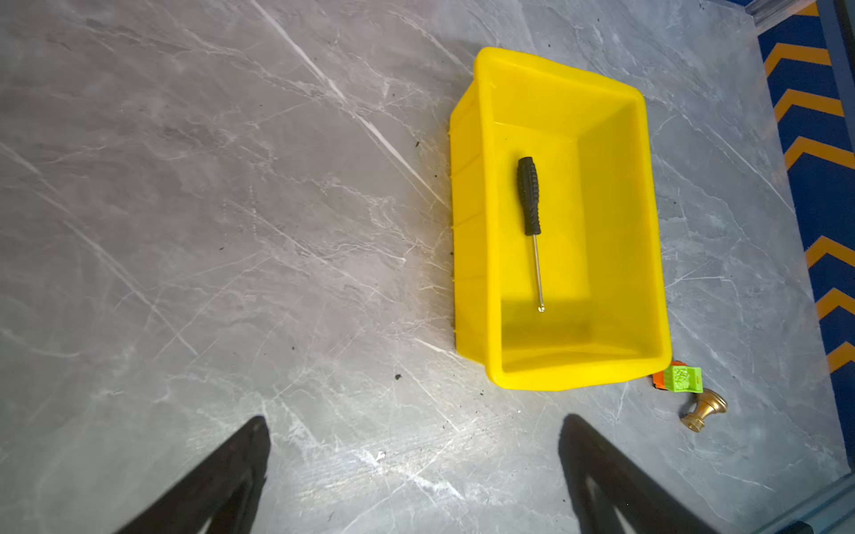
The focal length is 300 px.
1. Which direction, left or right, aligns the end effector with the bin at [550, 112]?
right
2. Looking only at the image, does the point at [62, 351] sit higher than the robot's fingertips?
yes
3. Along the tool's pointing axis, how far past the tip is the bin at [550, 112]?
approx. 26.6 centimetres
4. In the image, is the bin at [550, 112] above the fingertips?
yes
